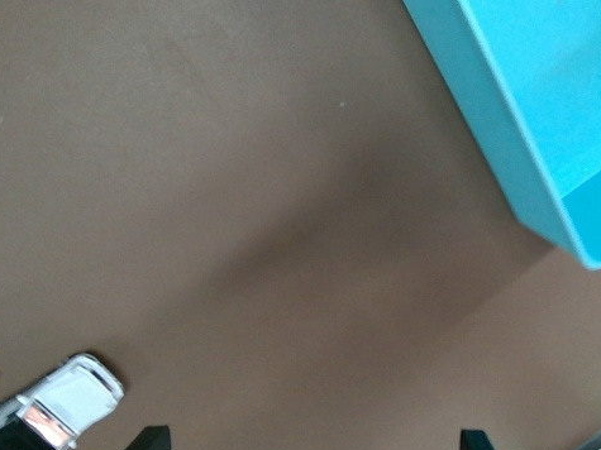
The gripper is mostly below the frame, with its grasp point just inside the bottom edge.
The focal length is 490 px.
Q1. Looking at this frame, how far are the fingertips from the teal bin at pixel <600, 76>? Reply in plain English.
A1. 40.8 centimetres in a straight line.

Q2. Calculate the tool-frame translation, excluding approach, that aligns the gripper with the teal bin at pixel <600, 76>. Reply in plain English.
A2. The gripper should go 22.8 centimetres right and 19.2 centimetres up.

